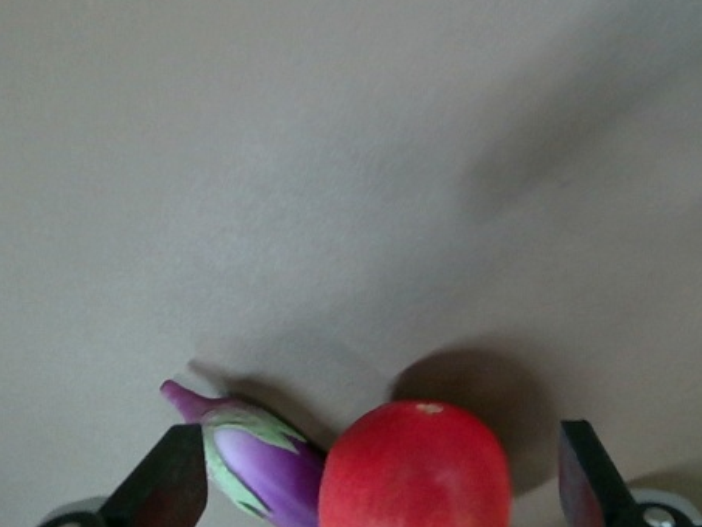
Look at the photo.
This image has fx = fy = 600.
> What distance is the fruit at (416, 487) from the robot's fingertips in centimeters?
4.9 centimetres
